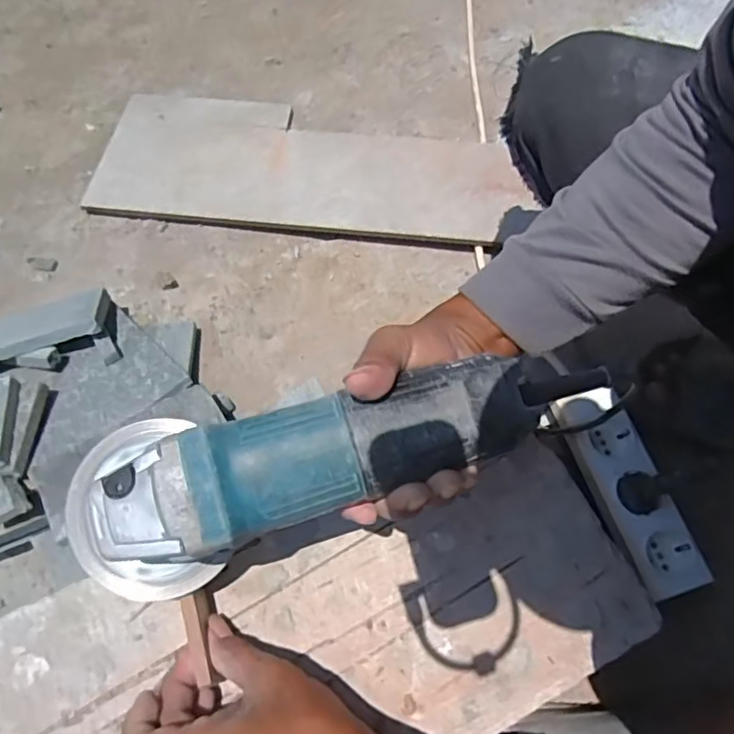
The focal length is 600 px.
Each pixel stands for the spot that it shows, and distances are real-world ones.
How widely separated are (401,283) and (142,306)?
0.275 meters

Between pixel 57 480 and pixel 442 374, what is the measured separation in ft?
1.118

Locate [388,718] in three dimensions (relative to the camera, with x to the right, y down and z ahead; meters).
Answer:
(0.014, 0.218, 0.370)

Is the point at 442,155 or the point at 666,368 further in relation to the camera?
the point at 442,155

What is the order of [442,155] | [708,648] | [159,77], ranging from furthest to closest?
[159,77]
[442,155]
[708,648]

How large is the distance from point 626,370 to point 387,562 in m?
0.340

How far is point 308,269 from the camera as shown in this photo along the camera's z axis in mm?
658

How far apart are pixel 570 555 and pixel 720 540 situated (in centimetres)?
19.4

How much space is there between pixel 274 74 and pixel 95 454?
0.638m

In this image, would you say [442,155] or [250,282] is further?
[442,155]

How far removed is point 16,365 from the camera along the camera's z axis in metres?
0.565

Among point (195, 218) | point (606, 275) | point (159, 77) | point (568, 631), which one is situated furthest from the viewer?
point (159, 77)

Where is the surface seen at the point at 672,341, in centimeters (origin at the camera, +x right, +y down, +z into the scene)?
(31.0, -2.5, 60.6)

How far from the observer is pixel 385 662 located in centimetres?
38.5

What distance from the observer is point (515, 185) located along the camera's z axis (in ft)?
2.288

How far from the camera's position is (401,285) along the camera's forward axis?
25.67 inches

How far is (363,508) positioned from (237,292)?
369 millimetres

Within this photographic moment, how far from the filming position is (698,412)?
0.566 m

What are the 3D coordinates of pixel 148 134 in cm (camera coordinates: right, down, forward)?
(-27.1, -28.9, 74.2)

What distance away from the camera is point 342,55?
83.3cm

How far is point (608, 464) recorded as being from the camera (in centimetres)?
52.6

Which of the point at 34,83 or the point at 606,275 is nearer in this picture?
the point at 606,275

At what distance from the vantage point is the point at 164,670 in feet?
1.226
